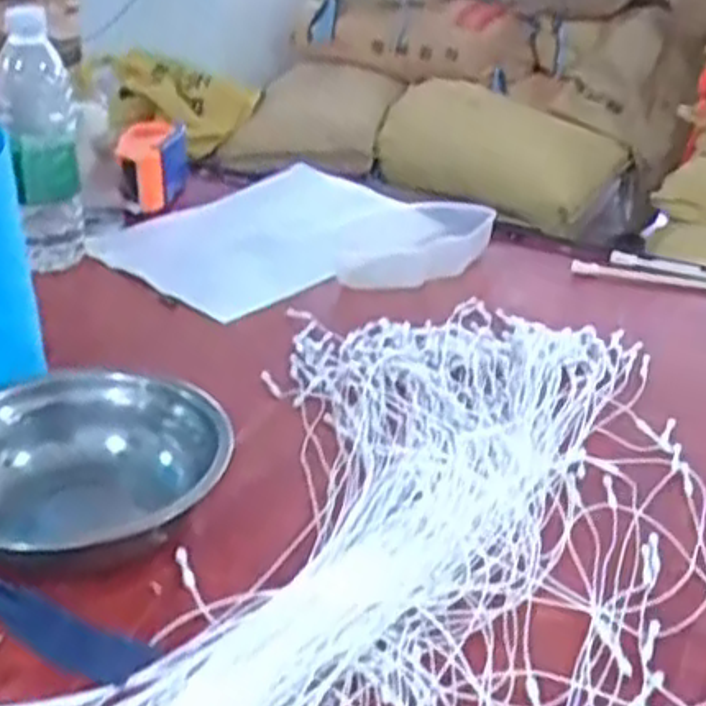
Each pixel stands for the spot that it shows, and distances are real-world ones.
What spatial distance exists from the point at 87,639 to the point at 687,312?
56.9 centimetres

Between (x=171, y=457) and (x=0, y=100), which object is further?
(x=0, y=100)

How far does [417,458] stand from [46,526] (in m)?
0.219

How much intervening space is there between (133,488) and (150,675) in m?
0.156

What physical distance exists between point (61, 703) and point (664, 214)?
236.1cm

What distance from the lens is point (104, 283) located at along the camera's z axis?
2.850ft

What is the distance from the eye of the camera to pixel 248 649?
0.466m

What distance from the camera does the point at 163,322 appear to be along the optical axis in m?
0.822

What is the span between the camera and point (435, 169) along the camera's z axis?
2.636 meters

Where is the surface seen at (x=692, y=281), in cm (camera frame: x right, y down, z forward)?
(30.7, -6.4, 87.5)

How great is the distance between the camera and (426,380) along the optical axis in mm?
692

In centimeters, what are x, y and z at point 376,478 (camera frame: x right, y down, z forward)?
(1.5, 7.6, 59.8)

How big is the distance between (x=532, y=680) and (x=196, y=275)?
565mm

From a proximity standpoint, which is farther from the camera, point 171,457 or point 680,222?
point 680,222

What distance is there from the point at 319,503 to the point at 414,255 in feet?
1.039

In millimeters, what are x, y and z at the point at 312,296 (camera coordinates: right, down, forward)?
(-34, -48, 842)

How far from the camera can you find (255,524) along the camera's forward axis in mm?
610

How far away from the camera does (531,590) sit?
1.687 feet

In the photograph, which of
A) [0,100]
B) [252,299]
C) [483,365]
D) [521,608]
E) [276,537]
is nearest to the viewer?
[521,608]

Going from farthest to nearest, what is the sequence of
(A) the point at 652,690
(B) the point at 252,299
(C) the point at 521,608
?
(B) the point at 252,299 > (C) the point at 521,608 > (A) the point at 652,690

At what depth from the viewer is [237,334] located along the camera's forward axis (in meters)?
0.786

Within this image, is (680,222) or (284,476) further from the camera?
(680,222)

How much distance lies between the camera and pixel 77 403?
0.598 m
